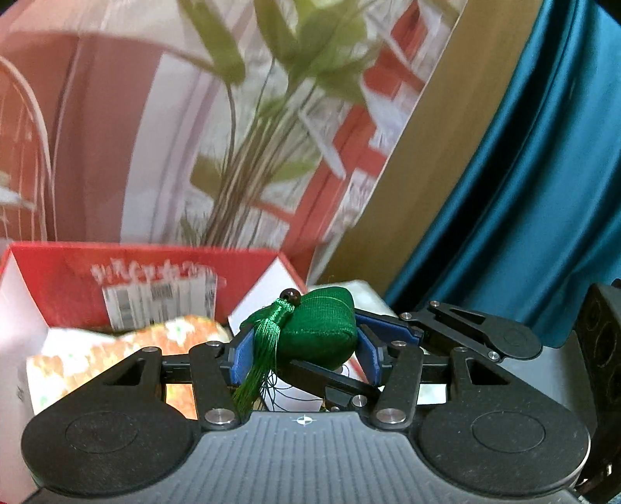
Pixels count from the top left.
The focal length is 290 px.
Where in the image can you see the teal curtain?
column 524, row 194
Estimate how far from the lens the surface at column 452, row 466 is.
The depth is 4 cm.
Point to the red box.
column 58, row 279
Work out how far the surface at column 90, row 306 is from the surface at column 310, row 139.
They're about 36 cm apart.
